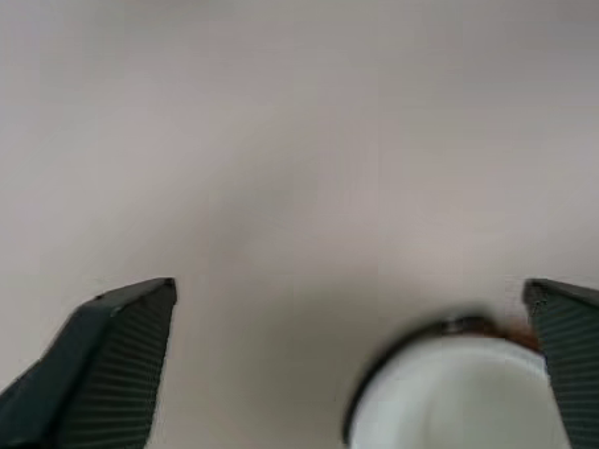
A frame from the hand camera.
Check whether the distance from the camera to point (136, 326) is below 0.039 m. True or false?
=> False
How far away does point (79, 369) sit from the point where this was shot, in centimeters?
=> 6.3 cm
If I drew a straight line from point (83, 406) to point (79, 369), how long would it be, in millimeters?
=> 5 mm
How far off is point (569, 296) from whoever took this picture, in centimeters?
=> 8.7 cm
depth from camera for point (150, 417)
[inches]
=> 3.4 in
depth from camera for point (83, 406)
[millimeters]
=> 62 mm
